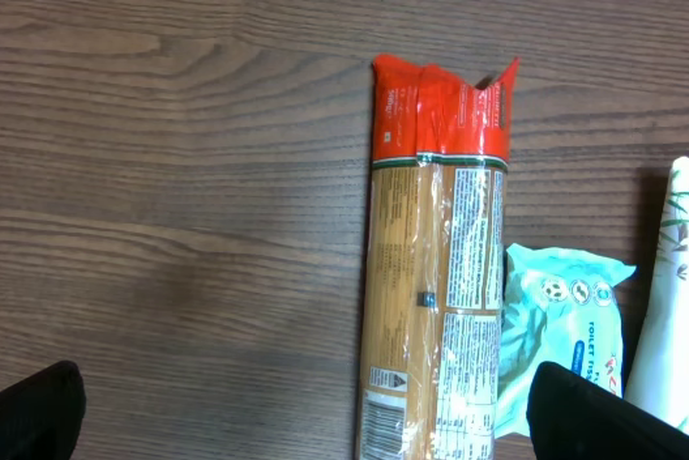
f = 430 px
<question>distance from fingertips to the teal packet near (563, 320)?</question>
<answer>8.3 inches</answer>
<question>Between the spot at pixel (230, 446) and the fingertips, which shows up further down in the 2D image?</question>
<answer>The spot at pixel (230, 446)</answer>
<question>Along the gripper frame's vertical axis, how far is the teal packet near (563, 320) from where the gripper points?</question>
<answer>Down: 3.0 inches</answer>
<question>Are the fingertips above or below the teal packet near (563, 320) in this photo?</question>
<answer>Below</answer>
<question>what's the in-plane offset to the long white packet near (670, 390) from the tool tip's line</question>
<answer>Right: 8.1 inches and down: 4.1 inches</answer>
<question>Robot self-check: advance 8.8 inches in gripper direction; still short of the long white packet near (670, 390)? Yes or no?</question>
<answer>No</answer>
